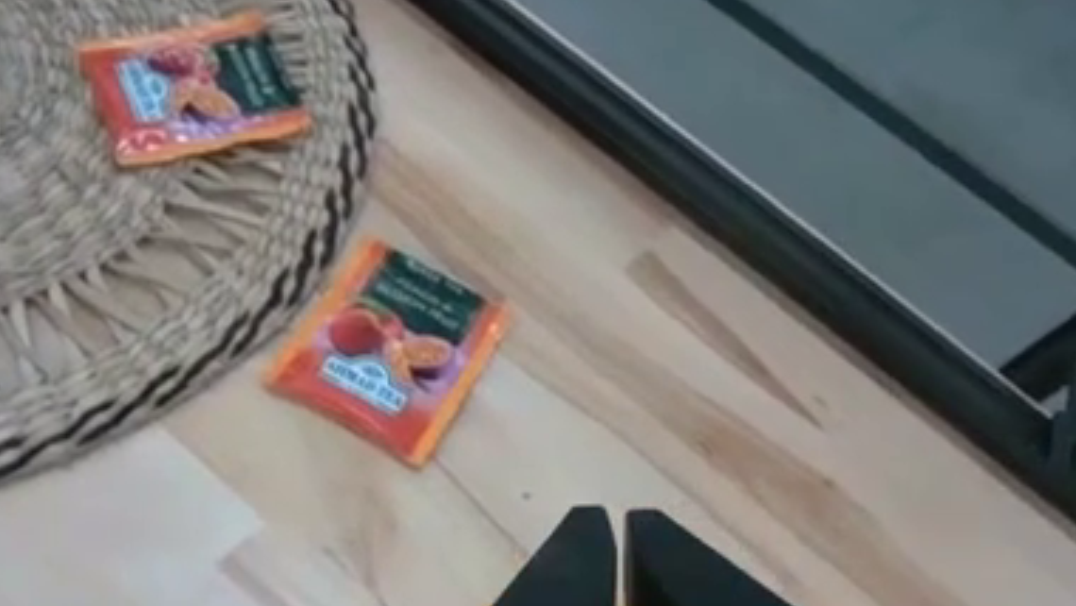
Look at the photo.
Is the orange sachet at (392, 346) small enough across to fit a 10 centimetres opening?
Yep.
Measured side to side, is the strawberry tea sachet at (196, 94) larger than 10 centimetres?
Nope.
